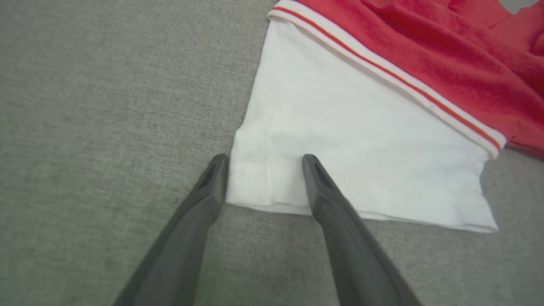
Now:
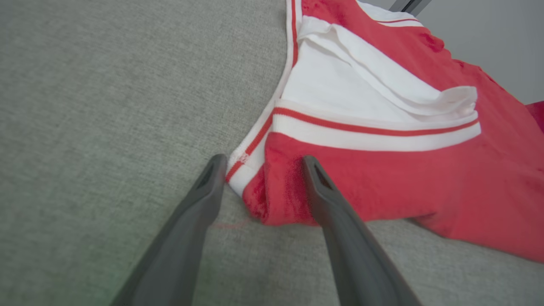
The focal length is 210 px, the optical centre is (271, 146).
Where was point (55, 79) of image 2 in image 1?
[47, 37]
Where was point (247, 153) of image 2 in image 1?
moved
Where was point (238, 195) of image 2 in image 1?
moved
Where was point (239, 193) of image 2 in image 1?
moved
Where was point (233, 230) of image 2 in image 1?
[199, 125]
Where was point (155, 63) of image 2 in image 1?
[125, 14]
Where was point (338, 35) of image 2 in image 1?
out of view
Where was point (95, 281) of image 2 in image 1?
[89, 167]
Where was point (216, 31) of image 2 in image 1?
out of view
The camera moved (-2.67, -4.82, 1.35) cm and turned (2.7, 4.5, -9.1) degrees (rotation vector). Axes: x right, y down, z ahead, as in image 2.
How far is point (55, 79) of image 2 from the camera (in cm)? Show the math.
Match in image 1: (47, 37)
Lens distortion: too large to triangulate
Depth ≈ 9.6 cm
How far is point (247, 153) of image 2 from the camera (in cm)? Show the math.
Match in image 1: it moved, so can't triangulate
Depth ≈ 10.5 cm
